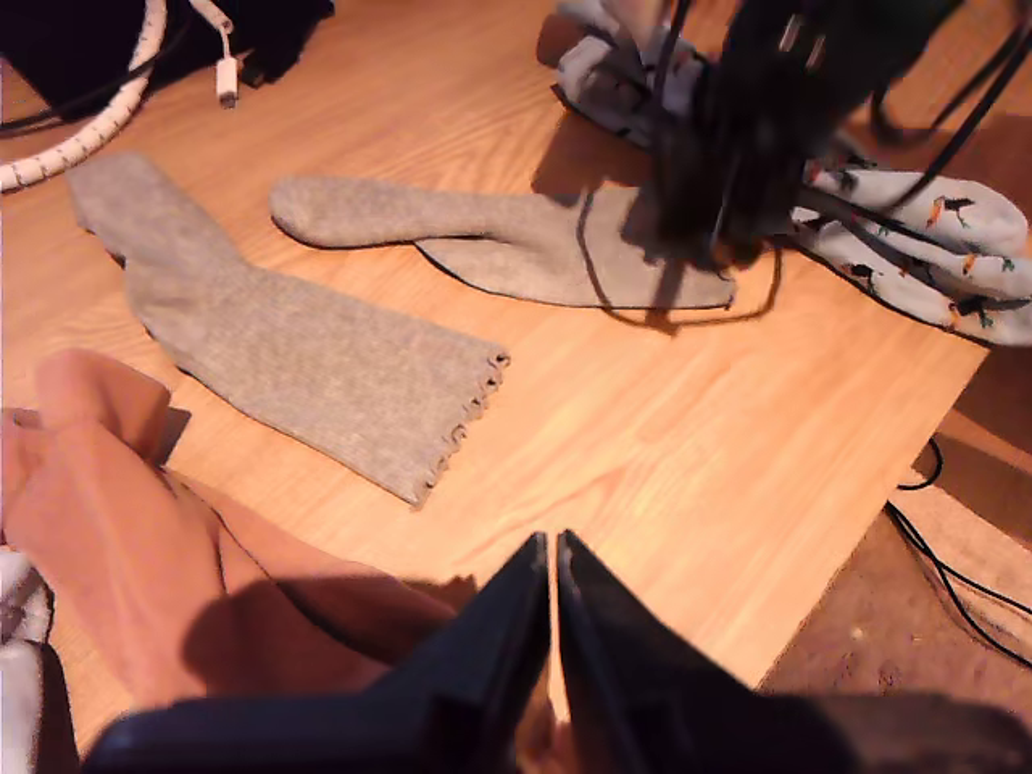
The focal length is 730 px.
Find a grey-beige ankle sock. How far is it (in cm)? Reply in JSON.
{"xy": [592, 253], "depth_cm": 38.3}
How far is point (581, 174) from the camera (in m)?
0.42
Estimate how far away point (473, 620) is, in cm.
9.8
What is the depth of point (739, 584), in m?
0.31
